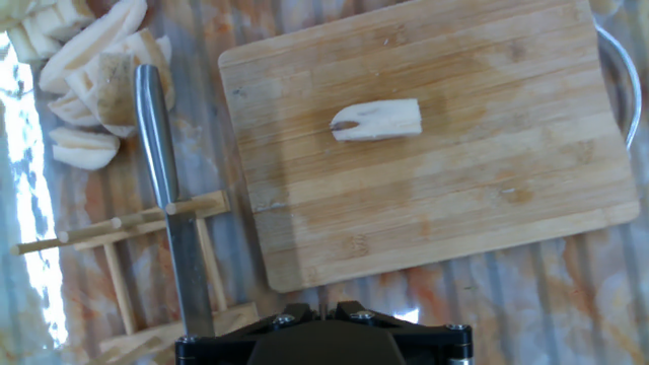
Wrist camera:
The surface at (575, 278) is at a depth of 41.3 centimetres.
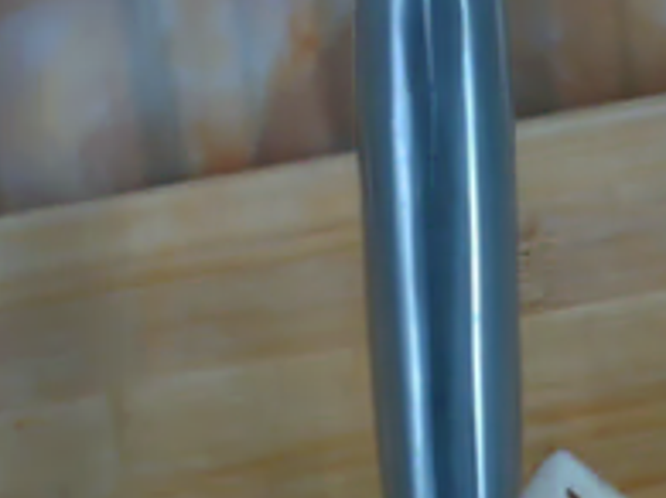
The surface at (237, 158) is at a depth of 33.4 centimetres.
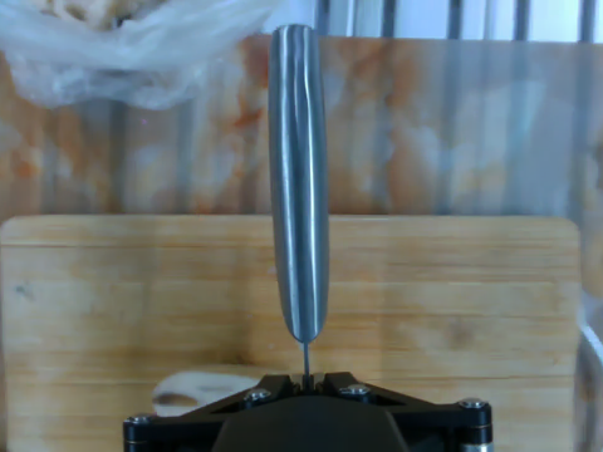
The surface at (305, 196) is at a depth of 16.1 centimetres.
